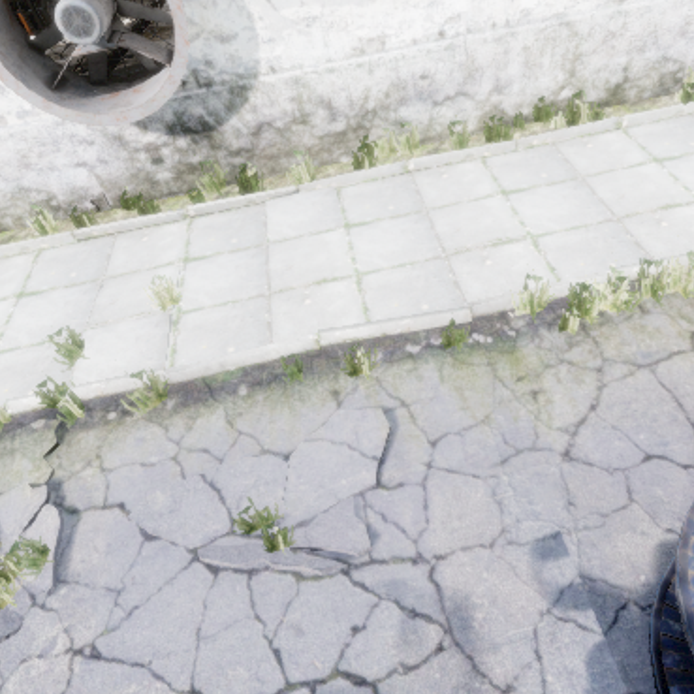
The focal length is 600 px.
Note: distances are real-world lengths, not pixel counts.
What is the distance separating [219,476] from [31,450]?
1882mm

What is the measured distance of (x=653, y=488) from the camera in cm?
421

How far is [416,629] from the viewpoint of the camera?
12.8ft

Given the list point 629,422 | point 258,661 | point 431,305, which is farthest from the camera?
point 431,305

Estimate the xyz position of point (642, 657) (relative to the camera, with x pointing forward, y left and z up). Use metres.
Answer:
(3.48, -1.78, -1.86)

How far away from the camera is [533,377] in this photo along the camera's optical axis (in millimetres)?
5166

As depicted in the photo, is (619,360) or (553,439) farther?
(619,360)

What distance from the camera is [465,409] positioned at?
507cm

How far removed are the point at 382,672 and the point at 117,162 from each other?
23.6ft

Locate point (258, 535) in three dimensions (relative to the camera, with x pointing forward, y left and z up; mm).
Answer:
(4616, 639, -1408)

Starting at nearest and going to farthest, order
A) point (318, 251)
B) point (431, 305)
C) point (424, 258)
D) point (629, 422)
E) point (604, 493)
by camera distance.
point (604, 493) → point (629, 422) → point (431, 305) → point (424, 258) → point (318, 251)

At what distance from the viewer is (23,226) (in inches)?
348

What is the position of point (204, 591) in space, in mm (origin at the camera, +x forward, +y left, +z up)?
(4386, 985, -1723)

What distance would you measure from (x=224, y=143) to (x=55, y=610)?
19.7 feet

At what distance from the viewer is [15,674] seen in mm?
4253

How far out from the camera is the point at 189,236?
7914mm

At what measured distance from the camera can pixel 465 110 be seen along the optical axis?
8299 millimetres

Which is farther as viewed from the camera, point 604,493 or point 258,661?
point 604,493

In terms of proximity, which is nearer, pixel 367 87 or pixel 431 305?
pixel 431 305

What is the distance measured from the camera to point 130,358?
6.34m

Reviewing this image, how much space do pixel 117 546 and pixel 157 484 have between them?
21.9 inches

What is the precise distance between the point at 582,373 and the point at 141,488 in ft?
12.6

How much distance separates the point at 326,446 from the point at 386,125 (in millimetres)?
5193
